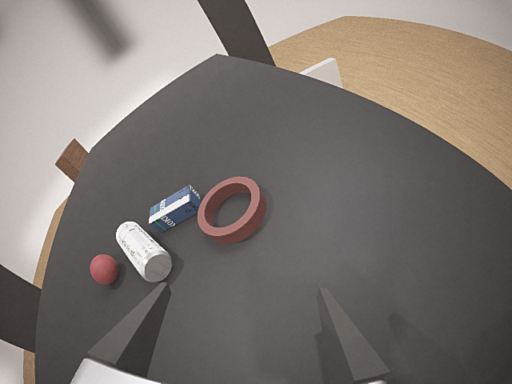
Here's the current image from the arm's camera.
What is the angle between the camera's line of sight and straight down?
about 46 degrees
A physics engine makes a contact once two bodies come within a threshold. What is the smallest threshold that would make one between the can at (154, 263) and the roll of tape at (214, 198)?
about 6.2 cm
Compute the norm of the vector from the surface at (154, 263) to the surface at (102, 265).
about 13.6 cm
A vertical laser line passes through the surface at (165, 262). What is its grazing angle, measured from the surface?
about 0 degrees
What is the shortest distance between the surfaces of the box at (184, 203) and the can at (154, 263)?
about 1.5 cm
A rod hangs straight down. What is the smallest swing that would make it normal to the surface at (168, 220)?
about 90 degrees
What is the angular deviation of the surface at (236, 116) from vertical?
about 90 degrees
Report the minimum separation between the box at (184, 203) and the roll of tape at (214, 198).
about 1.8 cm
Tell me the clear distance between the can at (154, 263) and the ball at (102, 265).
about 3.1 cm
